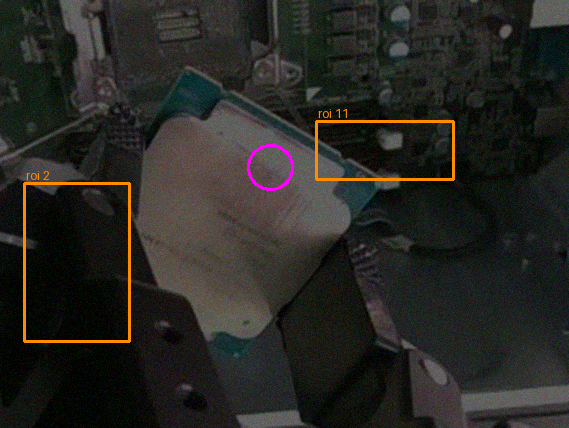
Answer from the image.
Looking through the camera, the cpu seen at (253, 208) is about 146 millimeters away.
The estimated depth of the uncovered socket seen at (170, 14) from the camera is 315 millimeters.
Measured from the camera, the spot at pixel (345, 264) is 148 millimeters away.
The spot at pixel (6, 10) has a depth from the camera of 307 millimeters.
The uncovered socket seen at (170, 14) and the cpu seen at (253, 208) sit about 193 millimeters from each other.
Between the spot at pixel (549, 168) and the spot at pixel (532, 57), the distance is 57 millimeters.
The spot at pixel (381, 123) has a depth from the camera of 340 millimeters.
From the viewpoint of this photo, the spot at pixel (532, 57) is 347 millimeters away.
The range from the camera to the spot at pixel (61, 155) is 331 millimeters.
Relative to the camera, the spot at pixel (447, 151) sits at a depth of 366 millimeters.
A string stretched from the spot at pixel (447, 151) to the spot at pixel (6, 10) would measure 208 millimeters.
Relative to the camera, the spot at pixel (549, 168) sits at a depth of 319 millimeters.
